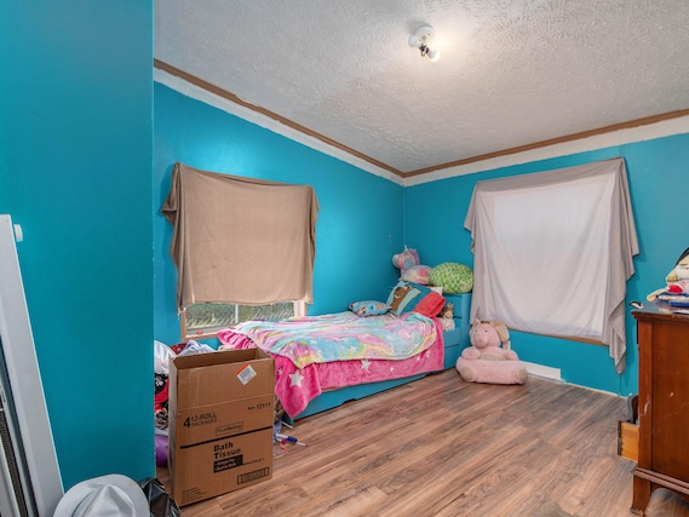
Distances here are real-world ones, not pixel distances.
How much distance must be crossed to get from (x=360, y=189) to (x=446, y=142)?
112cm

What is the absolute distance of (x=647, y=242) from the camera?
2.62 m

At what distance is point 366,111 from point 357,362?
6.95ft

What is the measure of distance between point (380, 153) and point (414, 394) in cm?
256

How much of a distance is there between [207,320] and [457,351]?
2.49 metres

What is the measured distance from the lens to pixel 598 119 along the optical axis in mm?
2659

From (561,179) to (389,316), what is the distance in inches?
82.0

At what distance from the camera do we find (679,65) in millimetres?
1963

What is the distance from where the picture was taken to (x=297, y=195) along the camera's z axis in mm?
3417

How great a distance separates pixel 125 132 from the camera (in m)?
1.30

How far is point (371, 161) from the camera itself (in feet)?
13.3

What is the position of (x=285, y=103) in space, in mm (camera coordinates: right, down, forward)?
(-516, -1353, 2927)

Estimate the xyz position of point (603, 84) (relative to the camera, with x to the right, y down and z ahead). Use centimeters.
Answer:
(173, -117, 220)

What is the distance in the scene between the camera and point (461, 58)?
210 centimetres

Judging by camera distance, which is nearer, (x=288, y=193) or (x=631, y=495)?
(x=631, y=495)

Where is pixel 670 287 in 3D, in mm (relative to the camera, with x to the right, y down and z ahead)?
(1543, 138, 1556)

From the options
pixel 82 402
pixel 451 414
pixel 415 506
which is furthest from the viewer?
pixel 451 414

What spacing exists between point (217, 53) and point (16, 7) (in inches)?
54.2

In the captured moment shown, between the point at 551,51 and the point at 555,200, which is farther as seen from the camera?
the point at 555,200

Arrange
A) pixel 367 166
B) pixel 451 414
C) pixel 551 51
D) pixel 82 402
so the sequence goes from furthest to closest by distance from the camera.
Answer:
pixel 367 166, pixel 451 414, pixel 551 51, pixel 82 402

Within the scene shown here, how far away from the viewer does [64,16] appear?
119 centimetres

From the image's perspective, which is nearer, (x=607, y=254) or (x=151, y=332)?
(x=151, y=332)

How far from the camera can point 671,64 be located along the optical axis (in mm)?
1958
